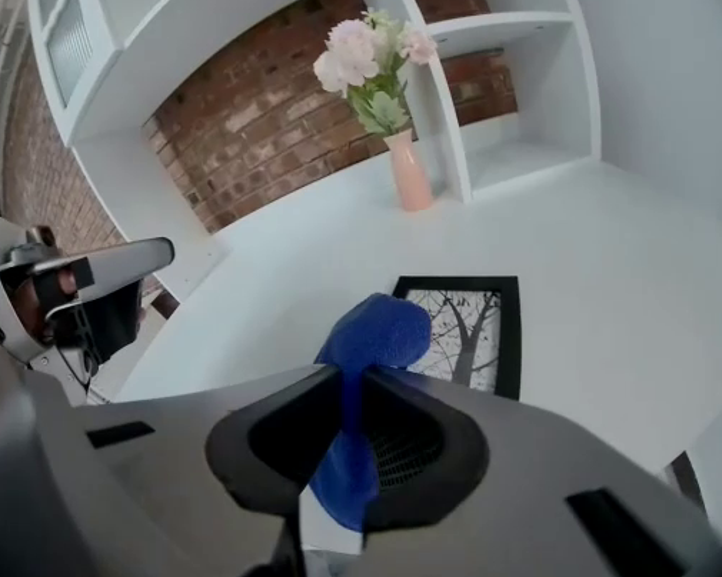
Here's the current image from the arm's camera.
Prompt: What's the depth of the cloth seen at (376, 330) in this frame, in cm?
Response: Close to 11.7 cm.

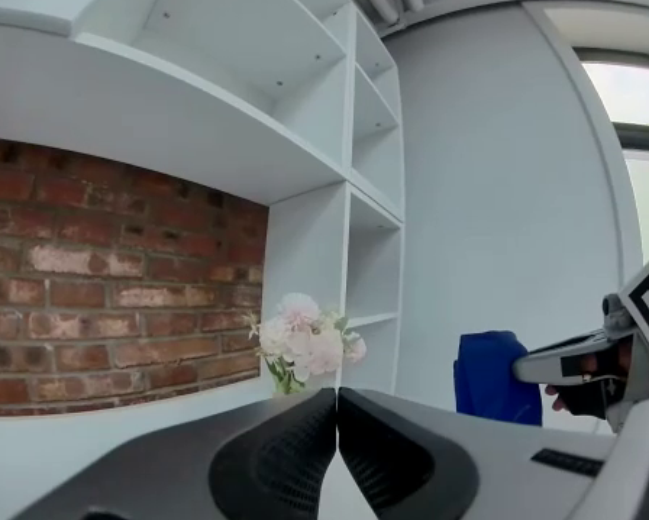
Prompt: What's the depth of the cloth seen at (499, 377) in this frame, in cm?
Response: Close to 17.5 cm.

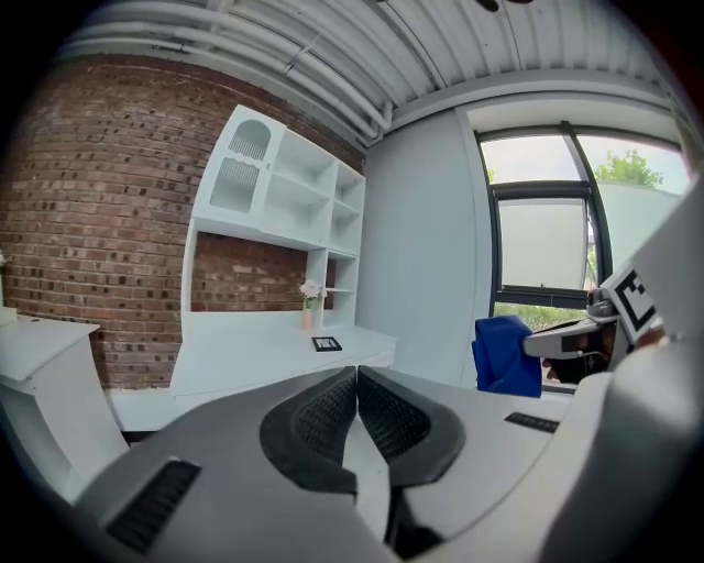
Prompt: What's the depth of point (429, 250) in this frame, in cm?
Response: Close to 111.9 cm.

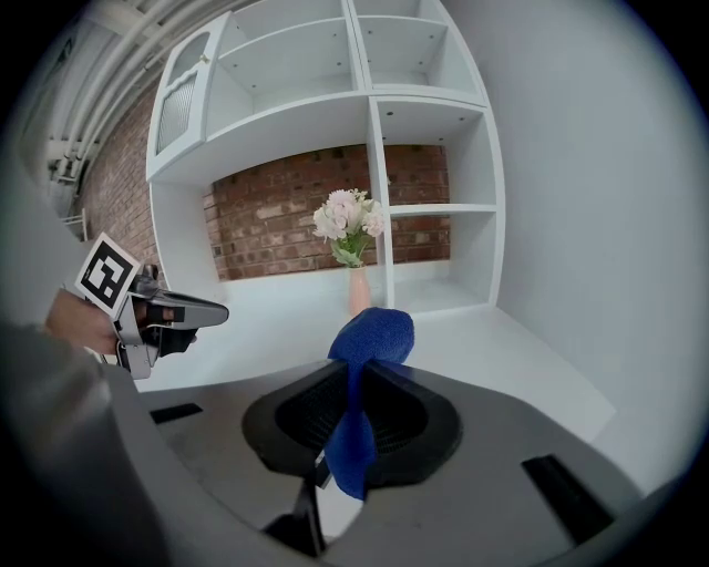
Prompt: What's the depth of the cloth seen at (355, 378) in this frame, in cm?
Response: Close to 9.9 cm.

